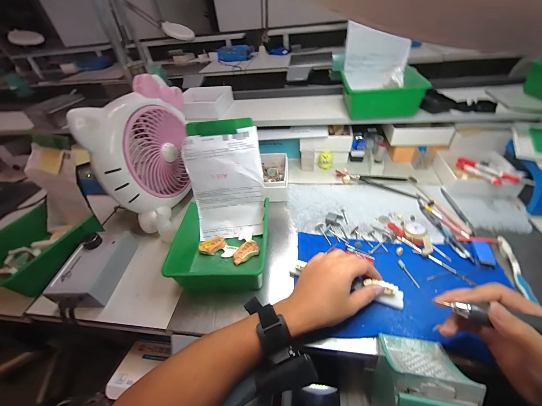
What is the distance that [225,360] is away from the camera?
282mm

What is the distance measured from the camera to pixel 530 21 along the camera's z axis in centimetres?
12.8

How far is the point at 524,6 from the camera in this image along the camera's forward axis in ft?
0.419

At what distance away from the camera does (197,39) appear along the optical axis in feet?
6.094

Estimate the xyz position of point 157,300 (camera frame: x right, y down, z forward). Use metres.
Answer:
(-0.189, 0.163, 0.393)

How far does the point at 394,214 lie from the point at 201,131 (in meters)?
0.411

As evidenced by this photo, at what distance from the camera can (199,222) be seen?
0.483 meters

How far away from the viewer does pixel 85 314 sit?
1.227 feet

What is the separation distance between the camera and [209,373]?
276 millimetres

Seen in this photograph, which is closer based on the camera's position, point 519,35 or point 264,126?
point 519,35

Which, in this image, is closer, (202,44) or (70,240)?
(70,240)

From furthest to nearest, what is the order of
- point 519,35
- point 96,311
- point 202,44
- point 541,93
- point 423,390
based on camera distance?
point 202,44, point 541,93, point 96,311, point 423,390, point 519,35

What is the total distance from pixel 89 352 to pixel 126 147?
970 mm

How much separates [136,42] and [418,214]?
102.17 inches

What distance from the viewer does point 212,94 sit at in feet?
2.324

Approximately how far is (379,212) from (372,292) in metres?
0.207

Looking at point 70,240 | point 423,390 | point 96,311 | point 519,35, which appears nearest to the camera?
point 519,35

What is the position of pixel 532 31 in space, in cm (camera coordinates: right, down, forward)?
(14.3, -9.3, 12.9)

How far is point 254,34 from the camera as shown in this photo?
5.912 feet

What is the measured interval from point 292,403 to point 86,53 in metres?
2.830

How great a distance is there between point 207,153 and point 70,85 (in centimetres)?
219.0

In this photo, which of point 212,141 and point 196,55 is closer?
point 212,141

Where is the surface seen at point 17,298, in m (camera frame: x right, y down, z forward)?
(-0.436, 0.165, 0.407)
